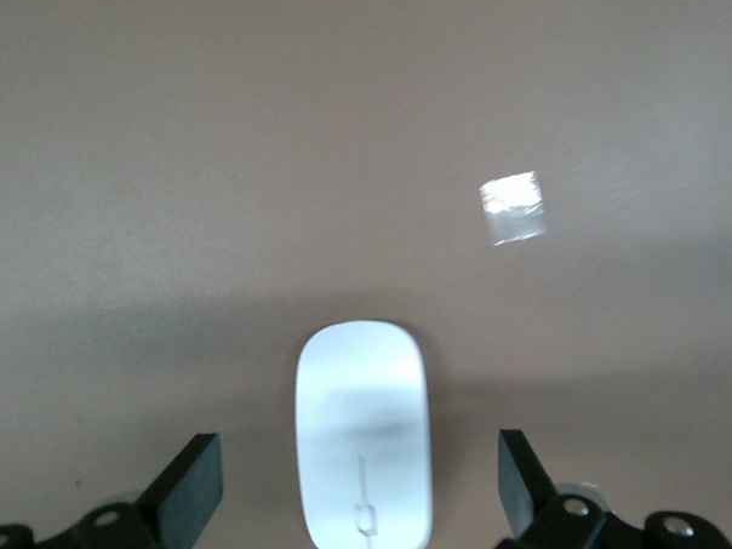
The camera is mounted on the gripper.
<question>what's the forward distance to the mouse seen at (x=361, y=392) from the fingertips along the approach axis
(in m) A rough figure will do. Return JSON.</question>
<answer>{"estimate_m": 0.05}</answer>
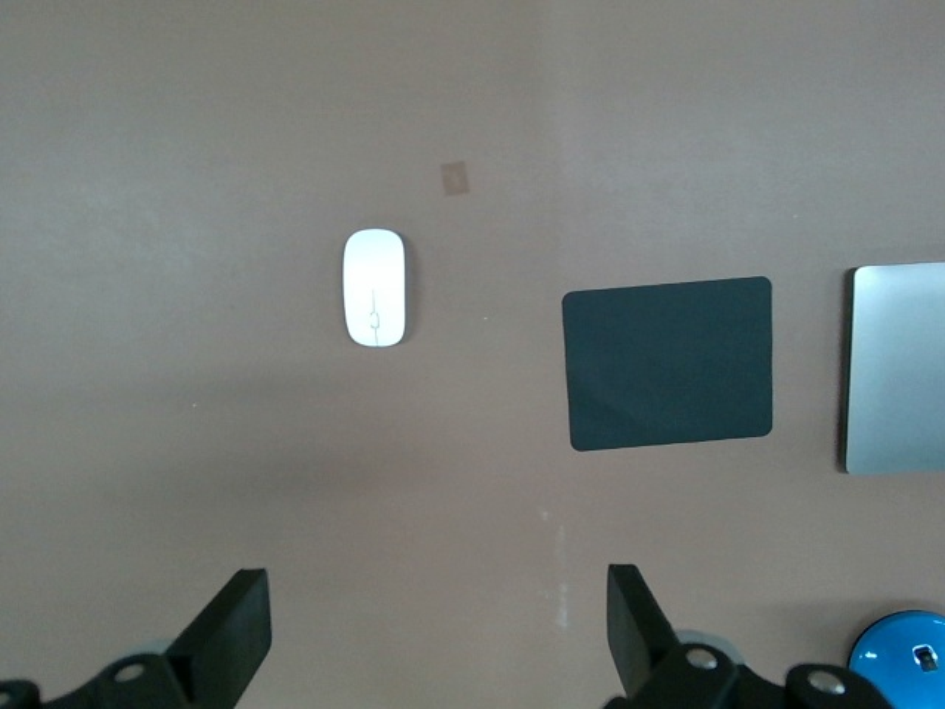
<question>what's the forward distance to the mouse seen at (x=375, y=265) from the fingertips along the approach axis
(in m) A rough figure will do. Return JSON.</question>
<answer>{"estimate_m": 0.39}</answer>
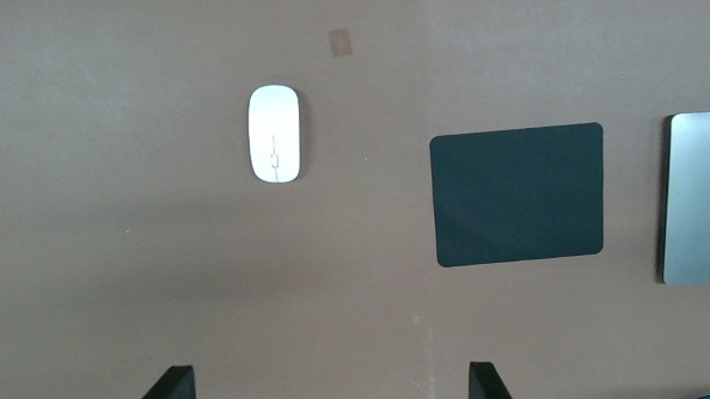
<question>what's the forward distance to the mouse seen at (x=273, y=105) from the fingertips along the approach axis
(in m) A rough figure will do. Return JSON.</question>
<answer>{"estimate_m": 0.38}</answer>
